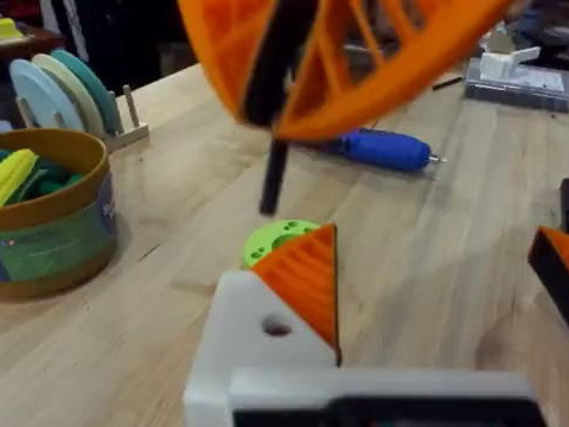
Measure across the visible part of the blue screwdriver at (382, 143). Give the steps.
Physical size: about 4.7 cm
Endpoints: (378, 167), (385, 130)
Size in pixels = sqrt((385 - 378)^2 + (167 - 130)^2) = 38 px
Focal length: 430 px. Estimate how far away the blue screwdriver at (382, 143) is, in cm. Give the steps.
Distance from the camera = focal length * physical size / size in pixels = 430 * 4.7 / 38 = 53.2 cm
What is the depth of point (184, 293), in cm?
37.8
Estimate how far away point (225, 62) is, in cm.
8.9
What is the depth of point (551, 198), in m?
0.544
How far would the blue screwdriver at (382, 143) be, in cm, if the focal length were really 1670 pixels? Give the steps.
Distance from the camera = focal length * physical size / size in pixels = 1670 * 4.7 / 38 = 206.6 cm
